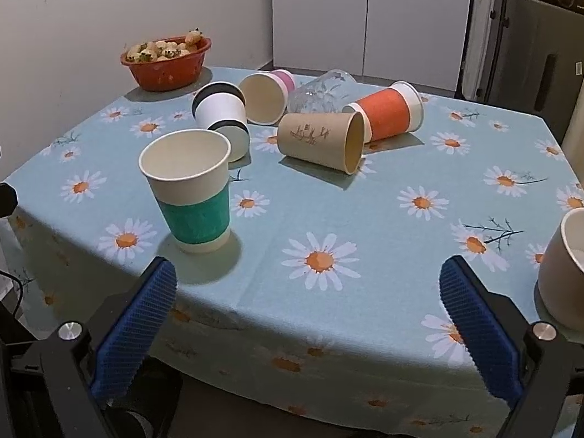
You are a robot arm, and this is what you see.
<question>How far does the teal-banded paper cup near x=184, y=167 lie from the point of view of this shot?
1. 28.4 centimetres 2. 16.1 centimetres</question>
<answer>1.</answer>
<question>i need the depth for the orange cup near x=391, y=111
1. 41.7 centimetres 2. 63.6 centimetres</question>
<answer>1.</answer>
